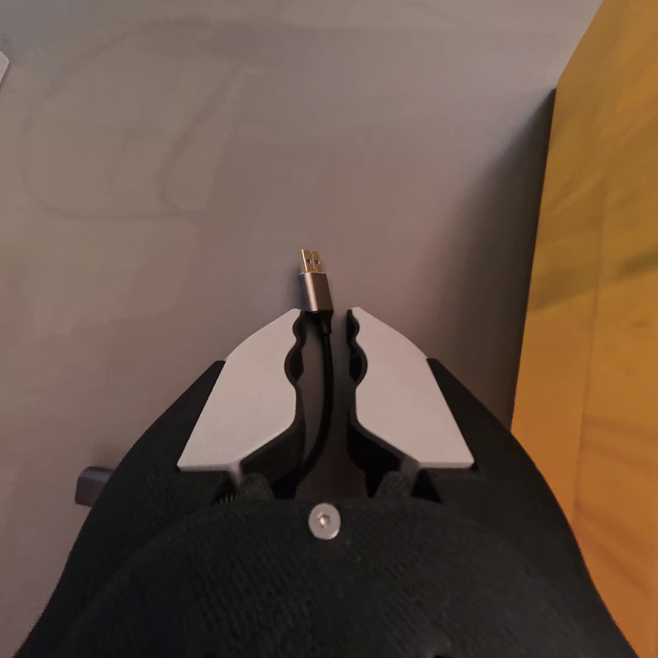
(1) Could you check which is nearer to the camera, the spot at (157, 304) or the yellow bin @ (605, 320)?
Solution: yellow bin @ (605, 320)
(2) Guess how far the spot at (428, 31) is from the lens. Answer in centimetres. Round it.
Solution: 17
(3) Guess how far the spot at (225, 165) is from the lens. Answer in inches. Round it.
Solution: 7
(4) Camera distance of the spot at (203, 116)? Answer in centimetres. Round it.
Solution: 18
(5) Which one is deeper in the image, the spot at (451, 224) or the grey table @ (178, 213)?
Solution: grey table @ (178, 213)
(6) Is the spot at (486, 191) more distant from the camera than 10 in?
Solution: no
